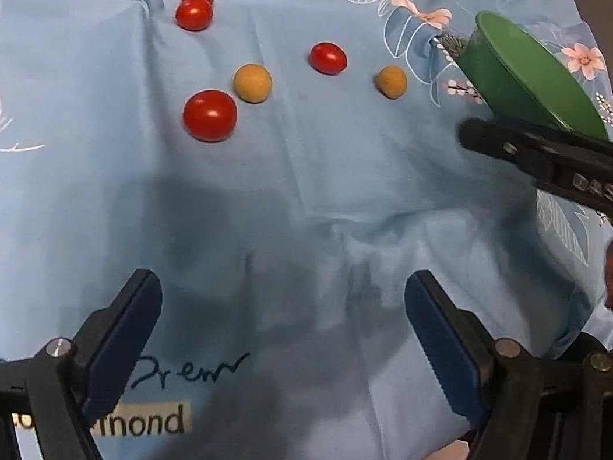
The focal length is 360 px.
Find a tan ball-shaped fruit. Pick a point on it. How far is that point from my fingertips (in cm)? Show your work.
Where the fingertips would meet: at (287, 272), depth ≈ 13.1 cm
Tan ball-shaped fruit: at (252, 83), depth ≈ 22.7 cm
Forward = object depth − fingertip depth = 22.7 − 13.1 = 9.6 cm
Right of the fingertips ≈ -2.3 cm
Down from the fingertips ≈ -9.8 cm
Straight-line distance = √(forward² + right² + down²) = √(9.6² + (-2.3)² + (-9.8)²) = 13.9 cm
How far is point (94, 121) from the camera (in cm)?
18.7
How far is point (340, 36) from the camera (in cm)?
32.1
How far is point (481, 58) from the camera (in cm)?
27.9
